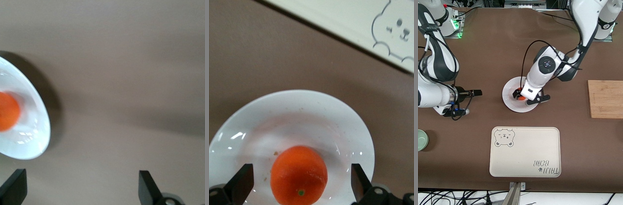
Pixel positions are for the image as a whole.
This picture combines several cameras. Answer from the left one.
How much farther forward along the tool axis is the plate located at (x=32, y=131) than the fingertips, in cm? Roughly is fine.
20 centimeters
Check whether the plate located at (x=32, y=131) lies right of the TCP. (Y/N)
N
